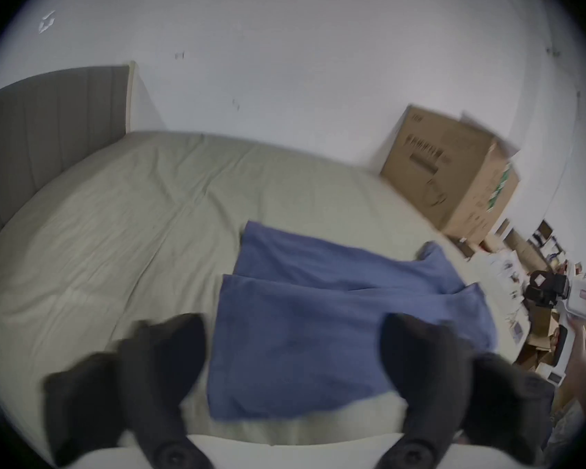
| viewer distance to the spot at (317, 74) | 29.1 in. |
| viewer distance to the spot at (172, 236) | 12.1 in. |
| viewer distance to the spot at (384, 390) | 7.5 in. |
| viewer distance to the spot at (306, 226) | 17.4 in. |
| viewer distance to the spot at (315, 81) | 30.0 in. |
